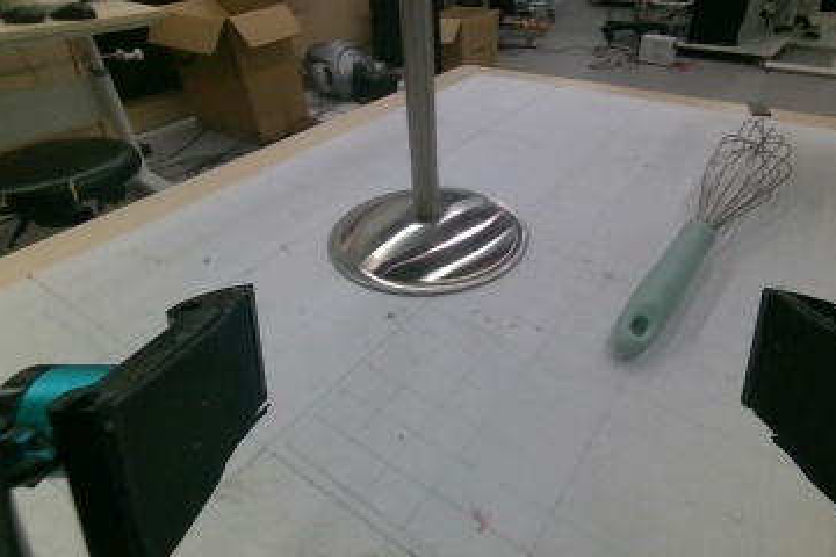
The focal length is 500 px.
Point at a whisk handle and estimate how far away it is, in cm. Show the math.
Position in the image: (660, 293)
Endpoints: (646, 277), (679, 299)
Size in the image = sqrt((679 - 646)^2 + (299 - 277)^2) = 40 px
Physical size: about 2.2 cm
Depth = focal length * physical size / size in the image = 500 * 2.2 / 40 = 27.5 cm
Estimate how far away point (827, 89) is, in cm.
254.3
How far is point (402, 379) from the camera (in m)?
0.26
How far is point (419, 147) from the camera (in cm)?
33.2
